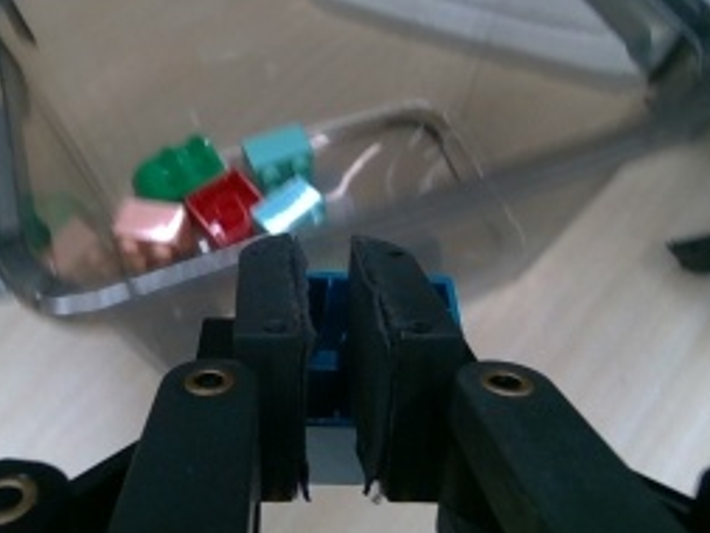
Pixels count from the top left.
Q1. Could you tell me the width of the small teal brick located at column 279, row 152? Answer in centimetres.
A1. My estimate is 3.1 centimetres.

Q2. Along the viewing direction, how far away is the small teal brick located at column 279, row 152? Answer in centimetres.
A2. That's 30.3 centimetres.

